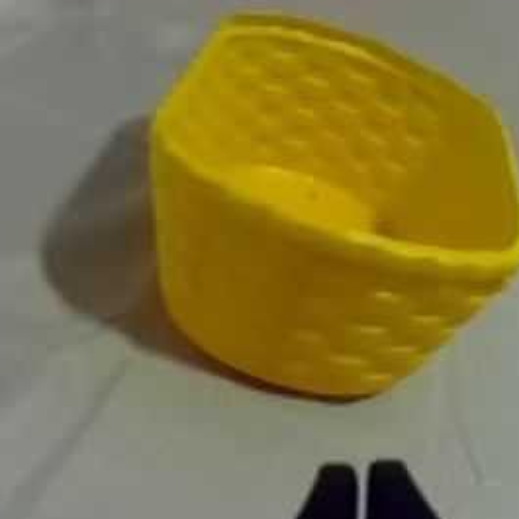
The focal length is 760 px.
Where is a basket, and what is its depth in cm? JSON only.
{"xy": [300, 163], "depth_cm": 52.9}
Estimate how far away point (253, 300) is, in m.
0.34
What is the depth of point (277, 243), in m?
0.31
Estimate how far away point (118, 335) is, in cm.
39.0
